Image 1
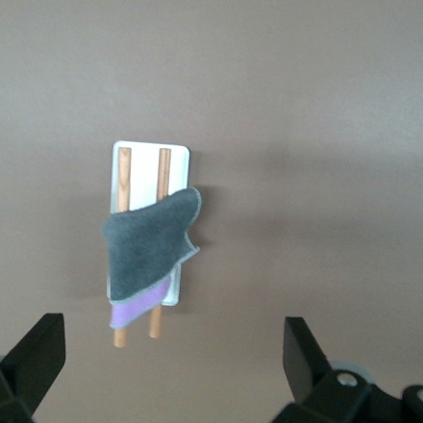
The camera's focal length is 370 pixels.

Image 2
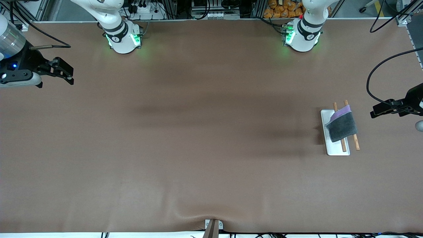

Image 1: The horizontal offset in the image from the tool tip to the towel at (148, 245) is 5 cm left.
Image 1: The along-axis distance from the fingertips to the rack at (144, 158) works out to 37 cm.
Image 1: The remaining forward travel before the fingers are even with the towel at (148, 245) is 27 cm.
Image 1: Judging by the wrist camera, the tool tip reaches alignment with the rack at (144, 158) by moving up.
